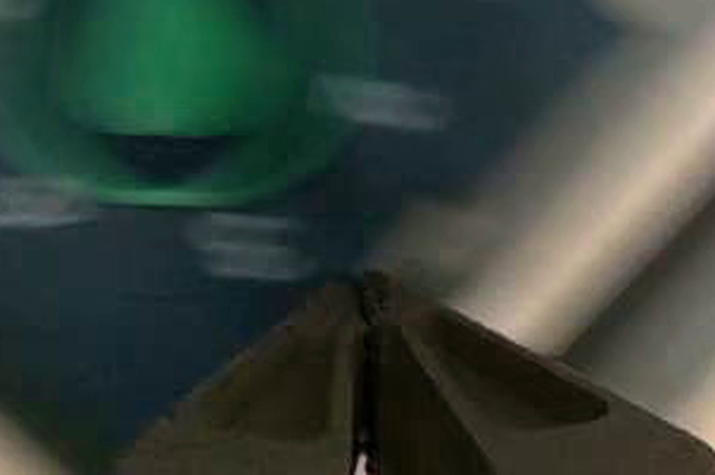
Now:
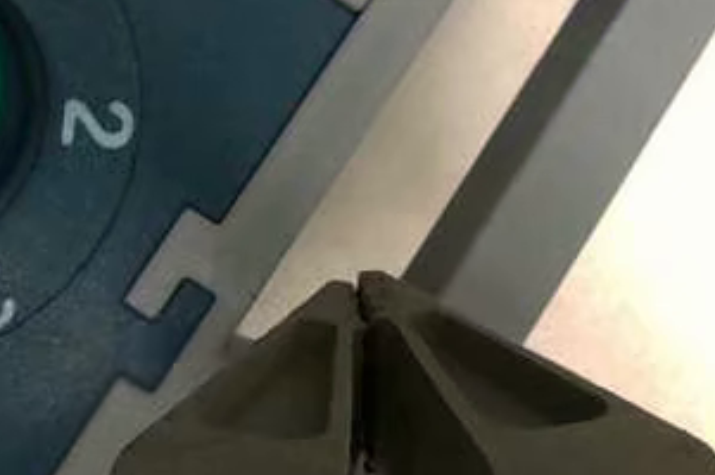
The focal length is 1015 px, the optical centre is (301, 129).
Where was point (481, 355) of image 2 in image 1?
on the gripper
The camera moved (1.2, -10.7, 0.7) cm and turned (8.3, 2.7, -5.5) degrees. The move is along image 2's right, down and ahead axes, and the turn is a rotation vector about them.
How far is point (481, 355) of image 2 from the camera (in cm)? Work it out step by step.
Same point in image 1: it moves with the camera, so can't triangulate
Depth by eye ≈ 10.6 cm
